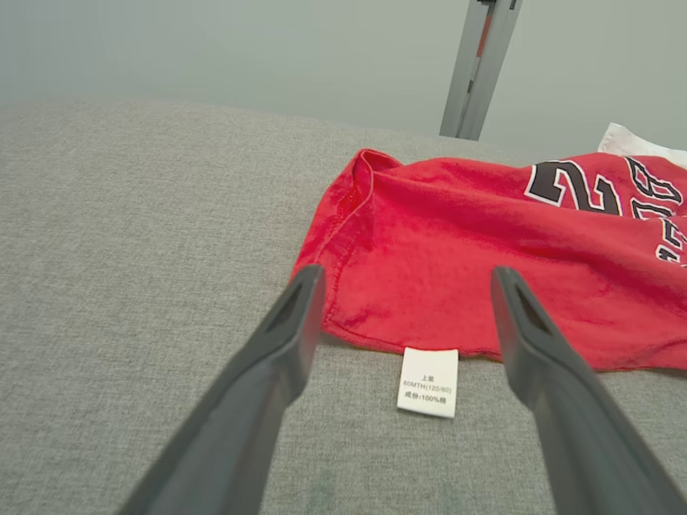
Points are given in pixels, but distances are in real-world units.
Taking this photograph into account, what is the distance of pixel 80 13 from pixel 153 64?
0.366 ft

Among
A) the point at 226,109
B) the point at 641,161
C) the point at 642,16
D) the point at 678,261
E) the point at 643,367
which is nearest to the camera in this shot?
the point at 643,367

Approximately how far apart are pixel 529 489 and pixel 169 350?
0.17 m

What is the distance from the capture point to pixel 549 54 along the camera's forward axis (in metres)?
0.63

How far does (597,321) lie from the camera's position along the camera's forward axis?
21.1 centimetres

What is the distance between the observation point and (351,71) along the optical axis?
2.182 ft

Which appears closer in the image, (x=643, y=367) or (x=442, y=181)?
(x=643, y=367)

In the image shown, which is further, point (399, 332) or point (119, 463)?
point (399, 332)

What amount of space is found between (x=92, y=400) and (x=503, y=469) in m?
0.17

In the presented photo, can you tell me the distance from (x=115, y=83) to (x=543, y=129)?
728mm

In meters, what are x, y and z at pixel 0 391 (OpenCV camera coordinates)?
(-0.136, 0.053, 0.174)

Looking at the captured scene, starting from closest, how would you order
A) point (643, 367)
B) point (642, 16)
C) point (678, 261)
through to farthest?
1. point (643, 367)
2. point (678, 261)
3. point (642, 16)

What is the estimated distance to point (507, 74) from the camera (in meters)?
0.66

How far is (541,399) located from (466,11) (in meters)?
0.68

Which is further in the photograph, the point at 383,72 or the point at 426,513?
the point at 383,72

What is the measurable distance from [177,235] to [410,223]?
139 mm

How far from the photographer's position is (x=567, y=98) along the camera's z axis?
675mm

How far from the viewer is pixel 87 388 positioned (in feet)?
0.58

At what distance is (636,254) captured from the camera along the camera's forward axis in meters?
0.22

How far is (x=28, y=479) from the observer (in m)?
0.15

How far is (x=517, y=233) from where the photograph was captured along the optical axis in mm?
237

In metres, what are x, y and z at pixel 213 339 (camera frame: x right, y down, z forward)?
(-0.059, 0.038, 0.198)

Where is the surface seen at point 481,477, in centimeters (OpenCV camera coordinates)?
(5.6, 9.0, 16.0)
